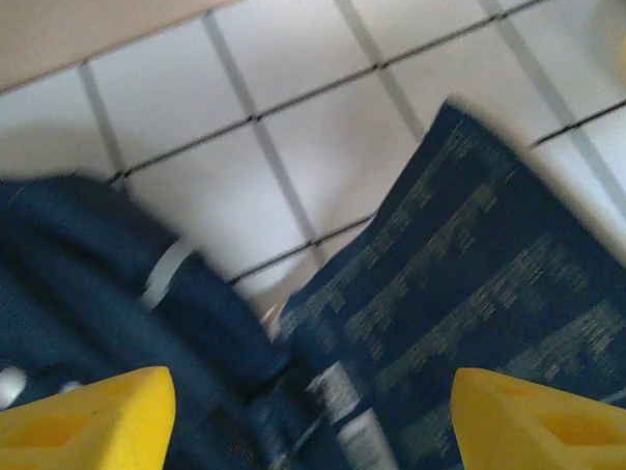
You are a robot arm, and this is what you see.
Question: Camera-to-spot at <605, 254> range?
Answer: 13.4 centimeters

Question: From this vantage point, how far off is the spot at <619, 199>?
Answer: 27.7 centimeters

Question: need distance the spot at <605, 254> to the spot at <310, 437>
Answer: 15.8 centimeters

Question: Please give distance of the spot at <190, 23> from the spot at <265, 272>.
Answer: 19.9 centimeters

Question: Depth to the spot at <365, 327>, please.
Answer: 21.9 centimeters

